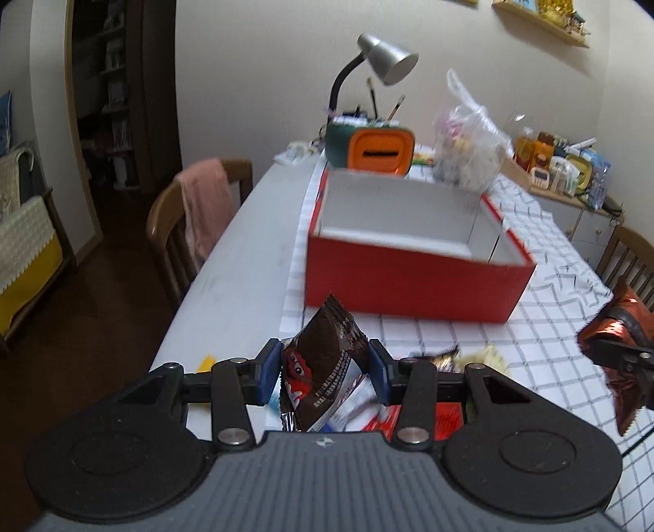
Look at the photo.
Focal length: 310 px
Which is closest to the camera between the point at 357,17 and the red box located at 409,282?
The red box located at 409,282.

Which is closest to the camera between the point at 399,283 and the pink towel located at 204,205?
The point at 399,283.

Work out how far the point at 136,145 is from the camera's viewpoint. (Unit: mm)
Roughly 2157 mm.

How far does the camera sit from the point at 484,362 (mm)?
Roughly 270 mm.

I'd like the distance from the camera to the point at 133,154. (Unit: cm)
Roughly 234.0 cm.

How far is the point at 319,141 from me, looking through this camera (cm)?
Roughly 94.2 cm.

